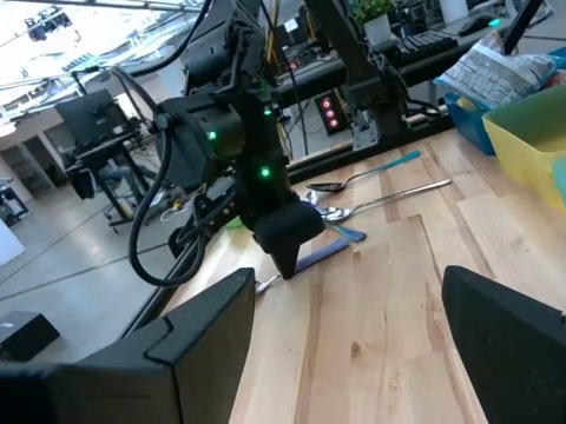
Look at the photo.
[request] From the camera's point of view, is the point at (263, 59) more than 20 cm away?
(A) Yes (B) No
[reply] (A)
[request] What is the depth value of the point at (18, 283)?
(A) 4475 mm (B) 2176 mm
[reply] (A)
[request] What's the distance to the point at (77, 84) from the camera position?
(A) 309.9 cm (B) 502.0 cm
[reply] (B)
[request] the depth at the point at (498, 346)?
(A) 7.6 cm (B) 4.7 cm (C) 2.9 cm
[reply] (A)
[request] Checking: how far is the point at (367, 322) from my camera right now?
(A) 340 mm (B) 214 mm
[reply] (A)
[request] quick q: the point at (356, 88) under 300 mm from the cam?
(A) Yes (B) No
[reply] (B)
